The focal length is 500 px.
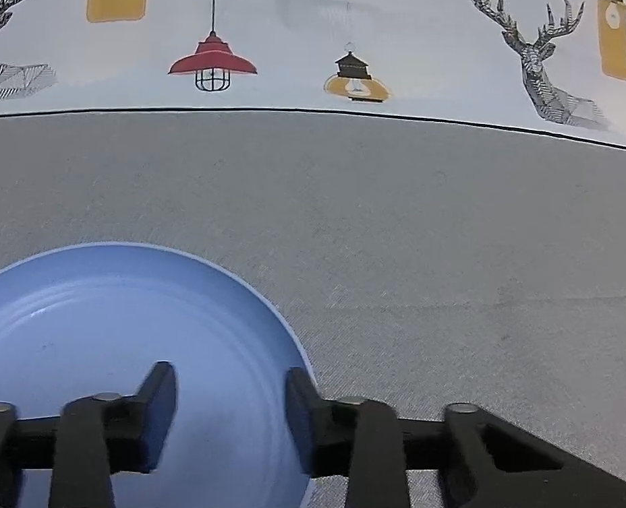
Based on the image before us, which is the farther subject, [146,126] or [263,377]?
[146,126]

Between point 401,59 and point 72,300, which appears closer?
point 72,300

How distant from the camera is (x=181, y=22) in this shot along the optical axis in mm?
453

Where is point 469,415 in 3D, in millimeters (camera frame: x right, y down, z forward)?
(31, 31, 92)

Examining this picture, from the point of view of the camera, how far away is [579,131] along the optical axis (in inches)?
20.22

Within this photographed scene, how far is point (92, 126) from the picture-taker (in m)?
0.380

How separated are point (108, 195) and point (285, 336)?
0.574 feet

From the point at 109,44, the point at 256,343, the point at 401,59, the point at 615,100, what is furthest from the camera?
the point at 615,100

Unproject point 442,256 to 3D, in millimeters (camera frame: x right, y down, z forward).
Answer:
(88, 1, 335)

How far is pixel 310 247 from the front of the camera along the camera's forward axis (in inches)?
12.64

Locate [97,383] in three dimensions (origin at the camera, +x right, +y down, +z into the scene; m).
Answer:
(-0.104, 0.064, 0.226)

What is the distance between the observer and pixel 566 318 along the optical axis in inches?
12.38

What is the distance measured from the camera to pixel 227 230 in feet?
1.054

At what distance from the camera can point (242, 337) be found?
0.253 metres

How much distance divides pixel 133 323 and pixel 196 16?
1.126 feet

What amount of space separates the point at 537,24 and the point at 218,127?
42.3 cm

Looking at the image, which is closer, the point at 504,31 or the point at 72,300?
the point at 72,300

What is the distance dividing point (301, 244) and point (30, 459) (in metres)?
0.254

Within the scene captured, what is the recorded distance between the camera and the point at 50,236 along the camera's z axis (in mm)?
292

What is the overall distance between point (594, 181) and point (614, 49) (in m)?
0.271

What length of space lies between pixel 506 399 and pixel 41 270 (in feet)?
0.881

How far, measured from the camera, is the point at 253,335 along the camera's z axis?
25.1 centimetres

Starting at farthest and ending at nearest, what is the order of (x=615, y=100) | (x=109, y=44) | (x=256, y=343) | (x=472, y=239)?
(x=615, y=100)
(x=109, y=44)
(x=472, y=239)
(x=256, y=343)
